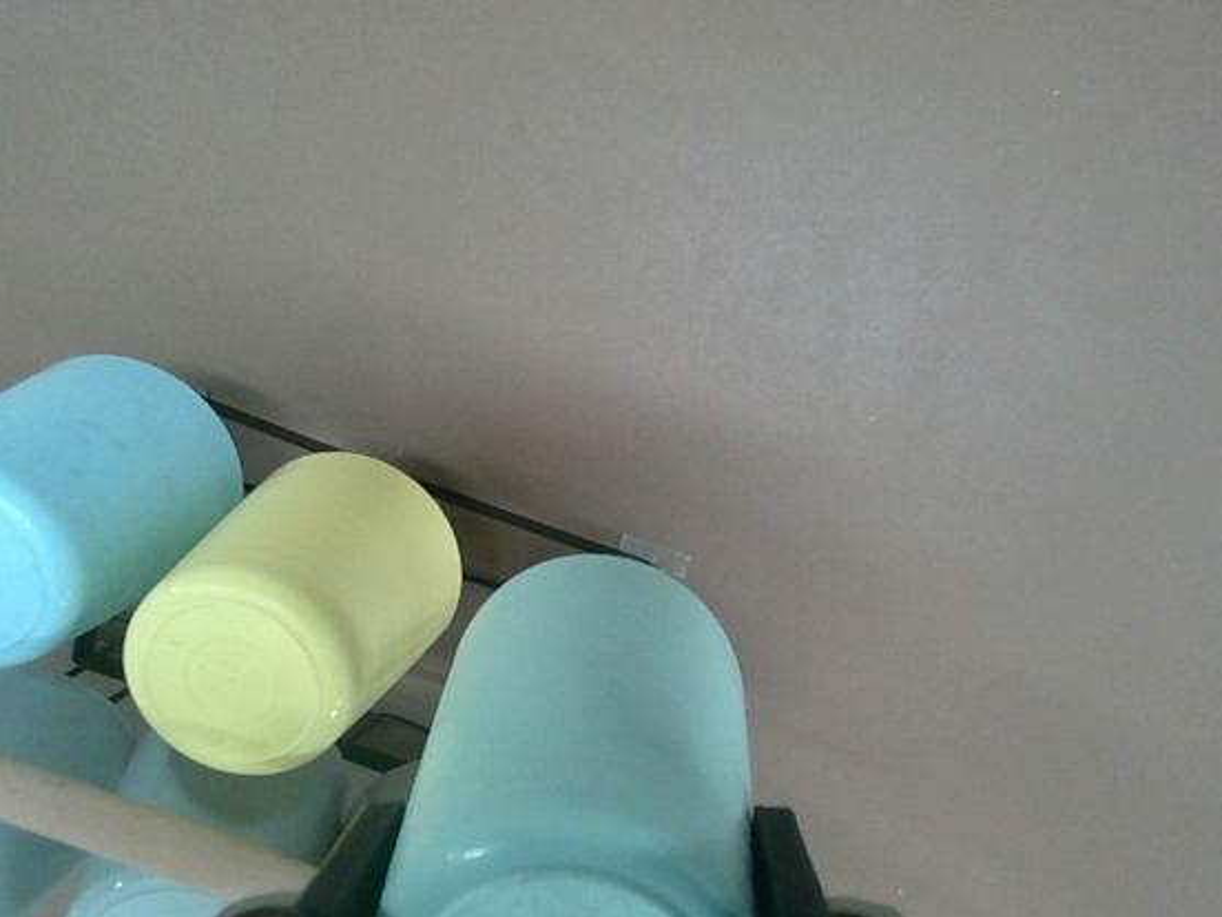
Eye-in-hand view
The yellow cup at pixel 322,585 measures 6 centimetres across.
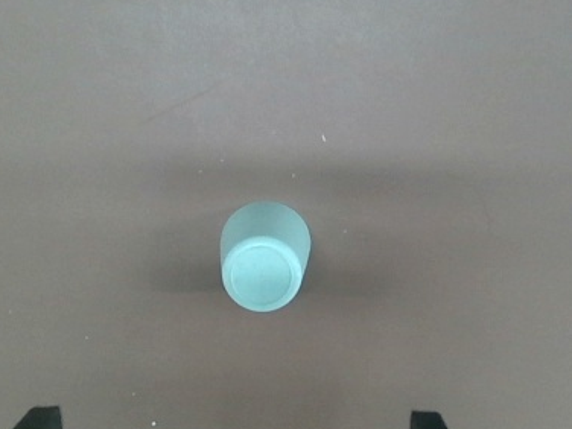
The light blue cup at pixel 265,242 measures 7 centimetres across.
